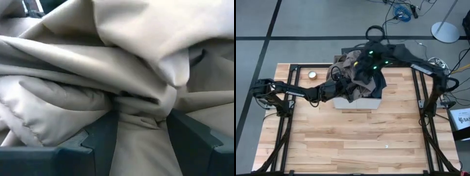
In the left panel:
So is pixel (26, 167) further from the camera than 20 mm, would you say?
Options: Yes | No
Yes

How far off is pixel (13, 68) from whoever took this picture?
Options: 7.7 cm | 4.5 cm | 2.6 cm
7.7 cm

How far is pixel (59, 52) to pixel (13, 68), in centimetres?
2.3 cm

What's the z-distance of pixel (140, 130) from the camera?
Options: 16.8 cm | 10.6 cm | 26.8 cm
10.6 cm

